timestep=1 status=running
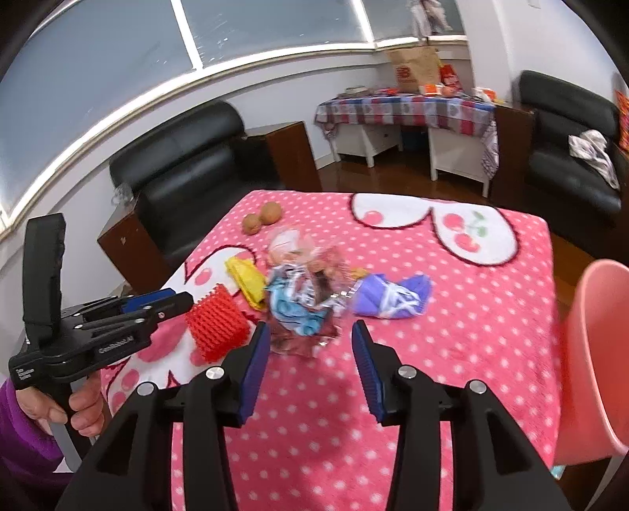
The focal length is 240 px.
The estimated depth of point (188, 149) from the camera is 1.04 m.
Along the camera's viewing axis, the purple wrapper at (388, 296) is 0.20 m out.
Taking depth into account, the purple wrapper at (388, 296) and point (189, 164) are 1.25 m apart.
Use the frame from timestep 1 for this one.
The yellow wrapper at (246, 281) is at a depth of 0.27 m.
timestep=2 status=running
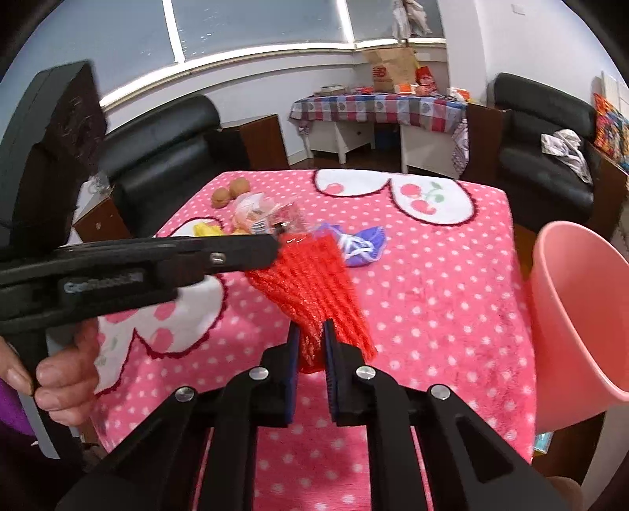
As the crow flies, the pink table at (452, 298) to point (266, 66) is 1.84 m.
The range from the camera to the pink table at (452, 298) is 0.18 m.
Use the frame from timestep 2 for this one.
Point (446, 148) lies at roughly 1.05 m from the camera.
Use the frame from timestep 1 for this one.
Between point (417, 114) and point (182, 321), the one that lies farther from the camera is point (417, 114).
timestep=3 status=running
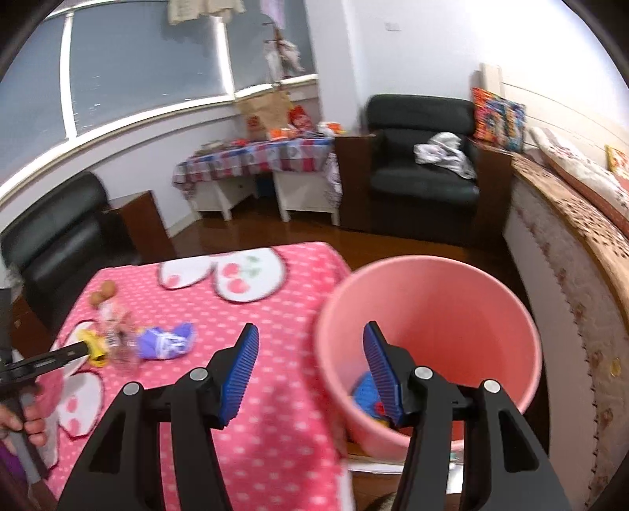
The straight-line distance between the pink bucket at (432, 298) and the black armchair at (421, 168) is 1.04 m.
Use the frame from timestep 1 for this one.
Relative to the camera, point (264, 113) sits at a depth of 1.38 m.
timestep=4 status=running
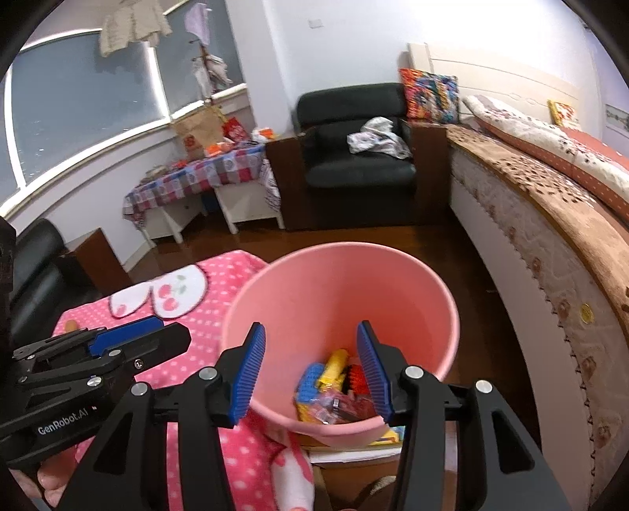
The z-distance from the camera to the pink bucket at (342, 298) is 0.33 m.
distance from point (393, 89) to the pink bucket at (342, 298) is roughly 1.53 m
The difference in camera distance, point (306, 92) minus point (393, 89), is 0.26 m.
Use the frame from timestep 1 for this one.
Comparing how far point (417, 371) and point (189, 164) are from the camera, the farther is point (189, 164).
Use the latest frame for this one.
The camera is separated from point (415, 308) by 0.26 m.
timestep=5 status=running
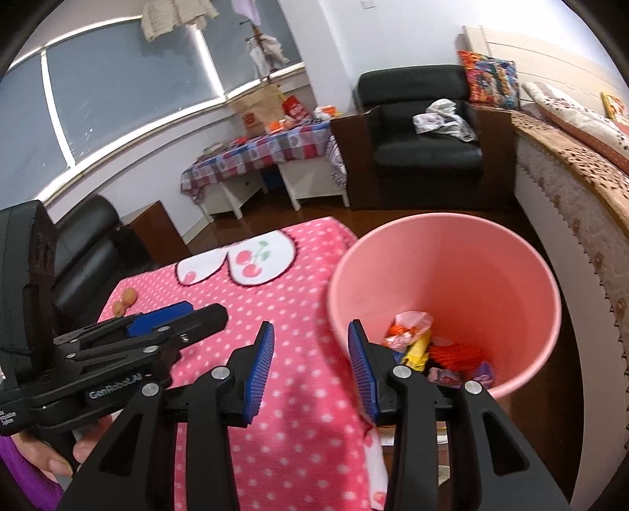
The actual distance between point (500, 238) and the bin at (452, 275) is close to 0.09 m.
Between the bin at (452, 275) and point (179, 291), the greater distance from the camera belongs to point (179, 291).
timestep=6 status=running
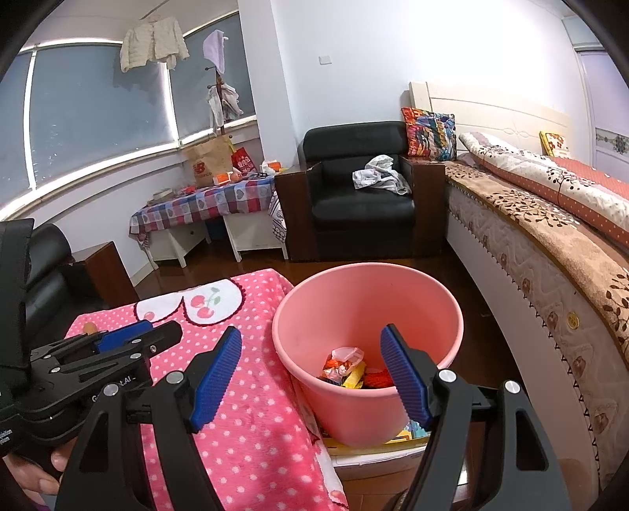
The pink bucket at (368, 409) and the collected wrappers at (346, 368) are 0.20 m apart.
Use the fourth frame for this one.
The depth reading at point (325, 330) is 0.37 m.
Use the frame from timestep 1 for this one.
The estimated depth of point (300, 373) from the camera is 0.19 m.
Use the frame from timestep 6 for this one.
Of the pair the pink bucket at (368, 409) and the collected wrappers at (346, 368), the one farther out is the collected wrappers.
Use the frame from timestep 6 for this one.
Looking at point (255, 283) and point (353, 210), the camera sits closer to point (255, 283).
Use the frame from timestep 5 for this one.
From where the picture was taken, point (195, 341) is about 0.13 m away.
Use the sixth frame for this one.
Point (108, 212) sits 1.29 m from the camera.
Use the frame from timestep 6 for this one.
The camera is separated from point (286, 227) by 1.33 m.
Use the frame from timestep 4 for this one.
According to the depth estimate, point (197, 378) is 0.07 m from the camera.
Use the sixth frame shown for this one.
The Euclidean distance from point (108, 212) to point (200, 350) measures 1.77 m.
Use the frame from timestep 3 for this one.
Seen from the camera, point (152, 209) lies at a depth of 0.85 m.
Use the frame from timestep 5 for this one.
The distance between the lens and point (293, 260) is 0.32 m.
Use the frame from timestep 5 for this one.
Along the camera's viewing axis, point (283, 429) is 0.16 m out.
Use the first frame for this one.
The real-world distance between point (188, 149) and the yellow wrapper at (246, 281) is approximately 1.15 m.
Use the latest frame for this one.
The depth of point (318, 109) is 1.59 m.
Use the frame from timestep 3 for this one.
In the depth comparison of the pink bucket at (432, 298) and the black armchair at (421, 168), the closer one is the pink bucket.
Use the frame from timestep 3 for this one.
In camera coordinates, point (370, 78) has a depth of 1.32 m.
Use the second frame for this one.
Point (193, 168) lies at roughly 1.09 m from the camera.
